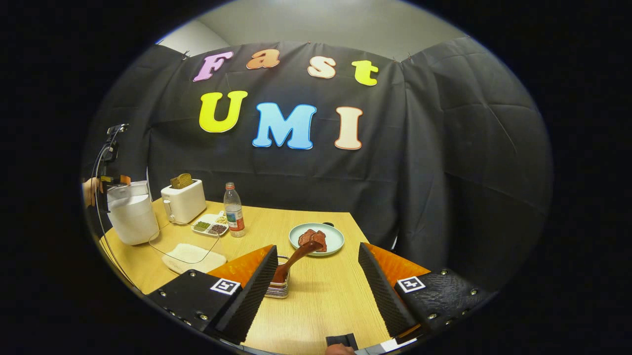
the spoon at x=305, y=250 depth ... 11 in
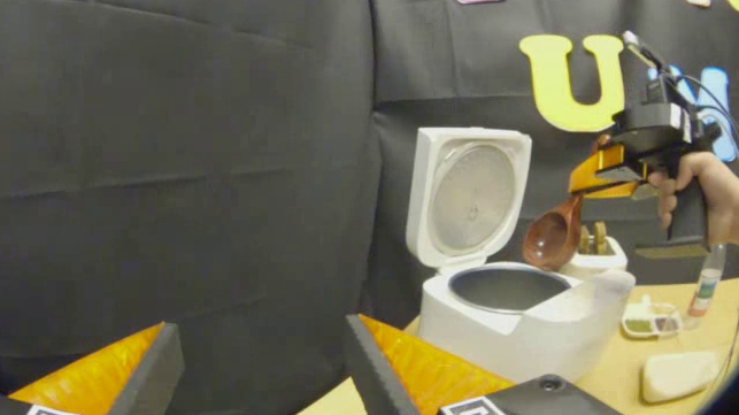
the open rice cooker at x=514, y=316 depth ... 19 in
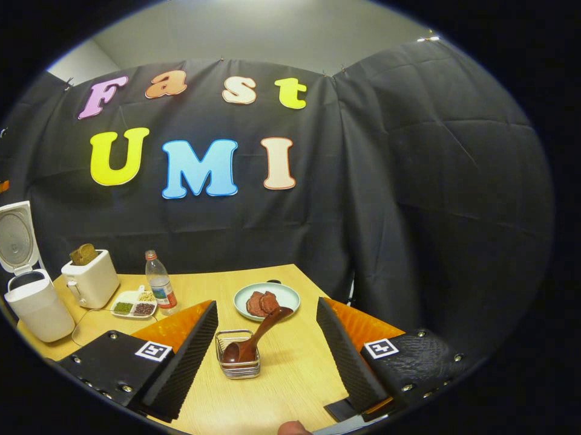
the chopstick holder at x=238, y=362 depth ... 9 in
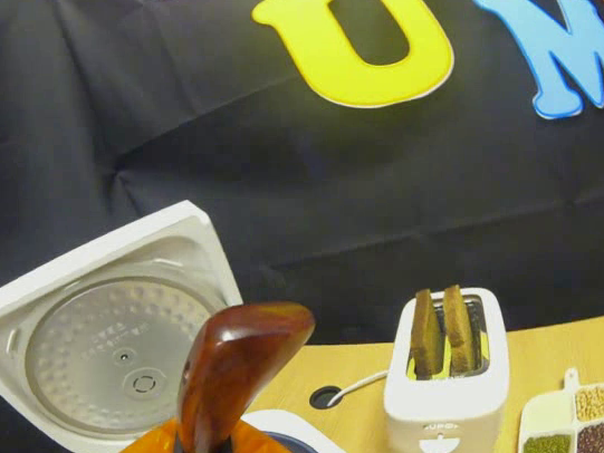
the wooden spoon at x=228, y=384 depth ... 3 in
